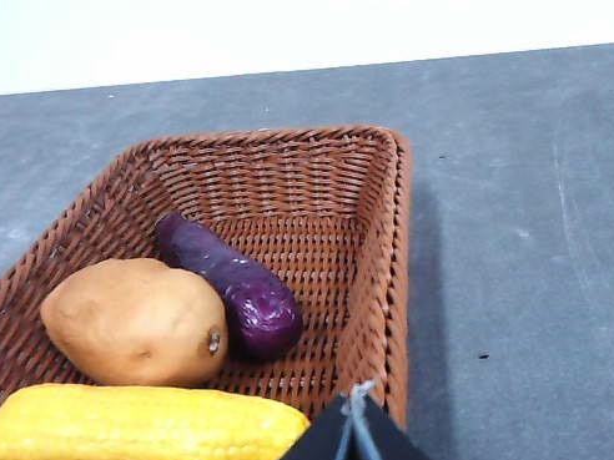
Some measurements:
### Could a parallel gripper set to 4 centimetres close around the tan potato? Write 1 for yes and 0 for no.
0

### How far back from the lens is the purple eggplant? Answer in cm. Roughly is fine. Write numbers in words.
Twenty-six centimetres.

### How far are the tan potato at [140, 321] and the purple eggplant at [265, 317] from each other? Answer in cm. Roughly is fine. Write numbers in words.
Five centimetres.

